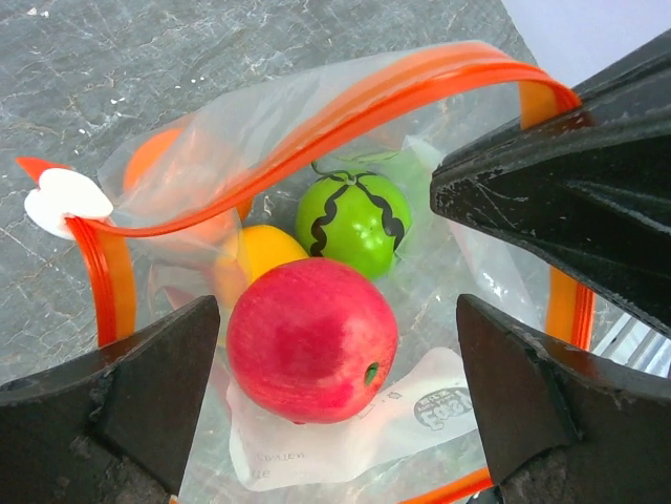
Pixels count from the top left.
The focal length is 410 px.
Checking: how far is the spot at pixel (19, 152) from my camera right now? approximately 262 millimetres
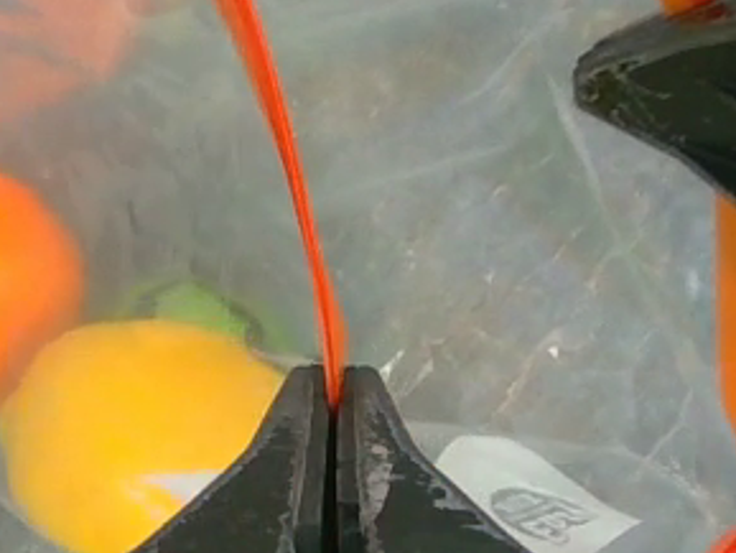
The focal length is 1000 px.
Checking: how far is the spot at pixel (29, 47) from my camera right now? approximately 397 millimetres
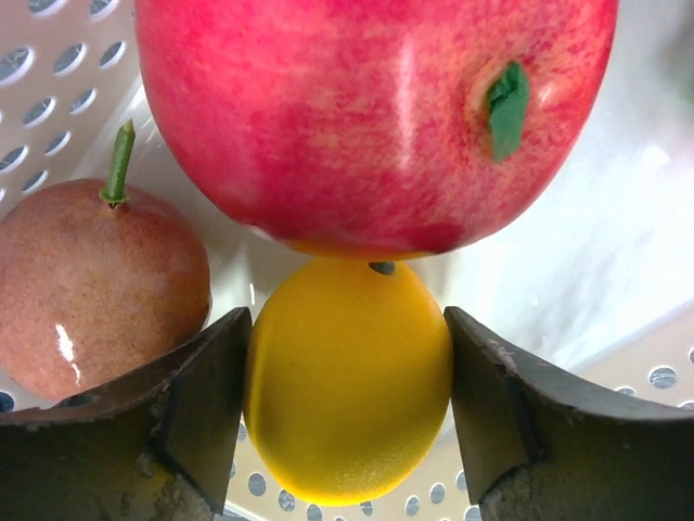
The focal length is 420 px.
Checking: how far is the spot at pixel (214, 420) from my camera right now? approximately 99 millimetres
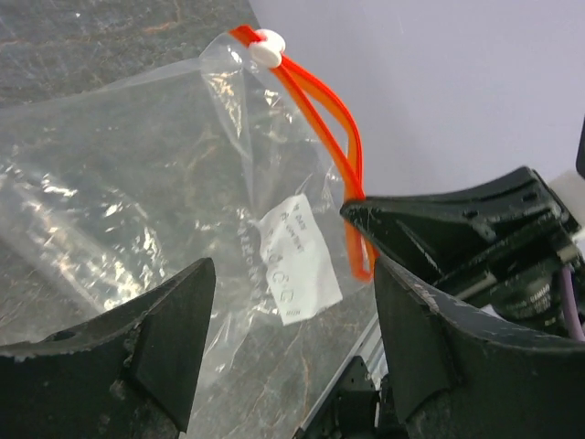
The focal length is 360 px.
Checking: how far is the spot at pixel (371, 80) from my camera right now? approximately 643 millimetres
